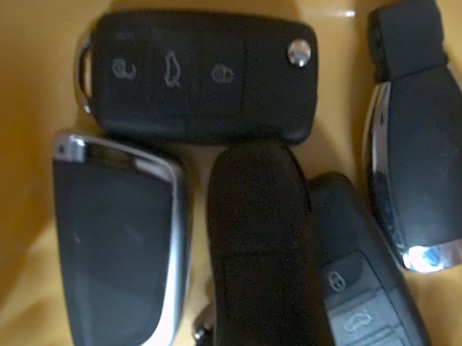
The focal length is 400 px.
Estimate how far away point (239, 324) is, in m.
0.095
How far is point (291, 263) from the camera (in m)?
0.099
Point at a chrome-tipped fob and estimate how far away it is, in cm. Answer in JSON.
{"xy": [428, 156], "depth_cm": 11.7}
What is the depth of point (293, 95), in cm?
11.4
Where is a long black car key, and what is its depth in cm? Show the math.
Location: (271, 297)
Endpoints: (214, 319), (324, 307)
Apparent size = √((324 − 214)² + (319 − 307)²) = 111 px
True size ≈ 2.7 cm
Depth = focal length × true size / apparent size = 400 × 2.7 / 111 = 9.7 cm
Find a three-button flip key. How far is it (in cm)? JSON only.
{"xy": [200, 74], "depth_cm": 11.2}
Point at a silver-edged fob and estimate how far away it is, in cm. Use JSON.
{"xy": [120, 260], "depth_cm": 11.8}
